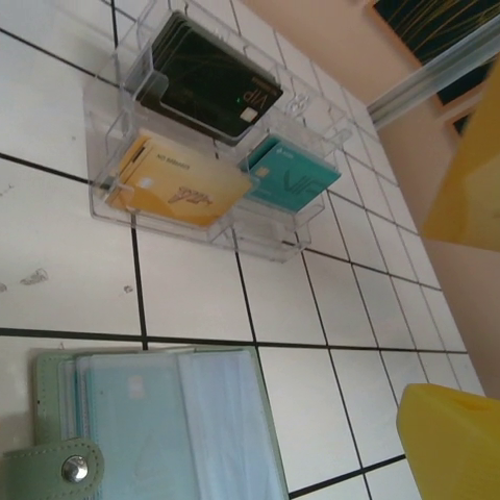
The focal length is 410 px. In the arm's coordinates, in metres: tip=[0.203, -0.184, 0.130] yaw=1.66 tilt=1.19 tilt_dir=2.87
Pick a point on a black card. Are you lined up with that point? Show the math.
Black card: pixel (203, 73)
Going straight down, the gripper lands at: (15, 452)
Offset right in the image ≈ 0.035 m
Offset up in the image ≈ 0.201 m
Image right, in the arm's axes = (cos(yaw), sin(yaw)) = (cos(1.66), sin(1.66)) = (-0.089, 0.996)
Image up, in the arm's axes = (-sin(yaw), cos(yaw)) = (-0.996, -0.089)
Move = offset right × image right + offset up × image up = 0.035 × (-0.089, 0.996) + 0.201 × (-0.996, -0.089) = (-0.203, 0.017) m
New position = tip + move = (0.203, -0.184) + (-0.203, 0.017) = (0.000, -0.167) m
Length of the move = √((-0.203)² + 0.017²) = 0.204 m
Lined up (within 0.02 m)? 0.204 ≥ 0.02, so no
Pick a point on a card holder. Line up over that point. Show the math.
Card holder: pixel (142, 411)
Going straight down, the gripper lands at: (15, 452)
Offset right in the image ≈ 0.062 m
Offset up in the image ≈ 0.026 m
Image right, in the arm's axes = (cos(yaw), sin(yaw)) = (cos(1.66), sin(1.66)) = (-0.089, 0.996)
Image up, in the arm's axes = (-sin(yaw), cos(yaw)) = (-0.996, -0.089)
Move = offset right × image right + offset up × image up = 0.062 × (-0.089, 0.996) + 0.026 × (-0.996, -0.089) = (-0.031, 0.059) m
New position = tip + move = (0.203, -0.184) + (-0.031, 0.059) = (0.172, -0.125) m
Length of the move = √((-0.031)² + 0.059²) = 0.067 m
Lined up to begin with (within 0.02 m)? 0.067 ≥ 0.02, so no
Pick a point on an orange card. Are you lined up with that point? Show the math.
Orange card: pixel (181, 186)
Going straight down, the gripper lands at: (15, 452)
Offset right in the image ≈ 0.060 m
Offset up in the image ≈ 0.159 m
Image right, in the arm's axes = (cos(yaw), sin(yaw)) = (cos(1.66), sin(1.66)) = (-0.089, 0.996)
Image up, in the arm's axes = (-sin(yaw), cos(yaw)) = (-0.996, -0.089)
Move = offset right × image right + offset up × image up = 0.060 × (-0.089, 0.996) + 0.159 × (-0.996, -0.089) = (-0.164, 0.046) m
New position = tip + move = (0.203, -0.184) + (-0.164, 0.046) = (0.039, -0.138) m
Length of the move = √((-0.164)² + 0.046²) = 0.170 m
Lined up (within 0.02 m)? 0.170 ≥ 0.02, so no
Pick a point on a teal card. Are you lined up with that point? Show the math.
Teal card: pixel (289, 171)
Going straight down, the gripper lands at: (15, 452)
Offset right in the image ≈ 0.142 m
Offset up in the image ≈ 0.206 m
Image right, in the arm's axes = (cos(yaw), sin(yaw)) = (cos(1.66), sin(1.66)) = (-0.089, 0.996)
Image up, in the arm's axes = (-sin(yaw), cos(yaw)) = (-0.996, -0.089)
Move = offset right × image right + offset up × image up = 0.142 × (-0.089, 0.996) + 0.206 × (-0.996, -0.089) = (-0.218, 0.123) m
New position = tip + move = (0.203, -0.184) + (-0.218, 0.123) = (-0.015, -0.061) m
Length of the move = √((-0.218)² + 0.123²) = 0.250 m
Lined up (within 0.02 m)? 0.250 ≥ 0.02, so no
